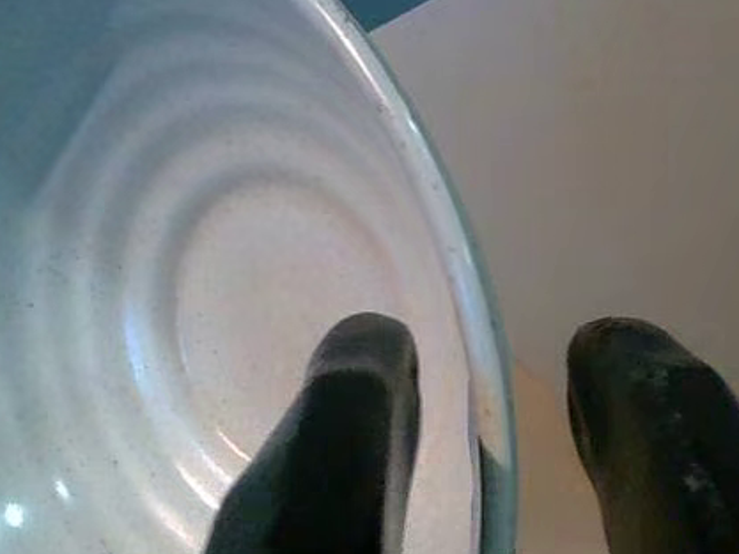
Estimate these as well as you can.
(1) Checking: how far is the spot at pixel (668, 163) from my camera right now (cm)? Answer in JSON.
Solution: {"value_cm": 42.0}
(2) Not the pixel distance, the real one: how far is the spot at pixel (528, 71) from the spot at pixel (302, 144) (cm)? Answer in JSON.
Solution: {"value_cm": 29.7}
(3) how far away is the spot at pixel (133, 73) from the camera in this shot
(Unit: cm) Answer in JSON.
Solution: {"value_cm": 15.1}
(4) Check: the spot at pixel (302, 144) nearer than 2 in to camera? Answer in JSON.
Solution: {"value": false}
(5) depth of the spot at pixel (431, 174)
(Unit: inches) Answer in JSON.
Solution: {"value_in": 3.2}
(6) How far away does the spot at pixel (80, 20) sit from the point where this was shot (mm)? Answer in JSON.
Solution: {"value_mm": 143}
